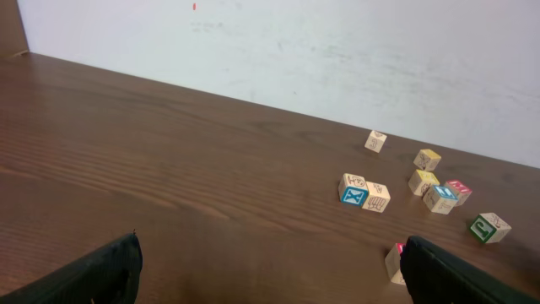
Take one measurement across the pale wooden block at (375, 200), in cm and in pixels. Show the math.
Physical size: about 3.8 cm
Edge pixels: (373, 211), (379, 184)
Apparent size = sqrt((379 - 373)^2 + (211 - 184)^2) = 28 px
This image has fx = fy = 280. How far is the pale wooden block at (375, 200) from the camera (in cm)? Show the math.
Depth = focal length * physical size / apparent size = 280 * 3.8 / 28 = 38.0 cm
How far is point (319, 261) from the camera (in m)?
0.296
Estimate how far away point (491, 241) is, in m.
0.379
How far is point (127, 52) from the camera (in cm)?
57.1
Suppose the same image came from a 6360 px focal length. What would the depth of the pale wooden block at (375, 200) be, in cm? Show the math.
Depth = focal length * physical size / apparent size = 6360 * 3.8 / 28 = 863.1 cm
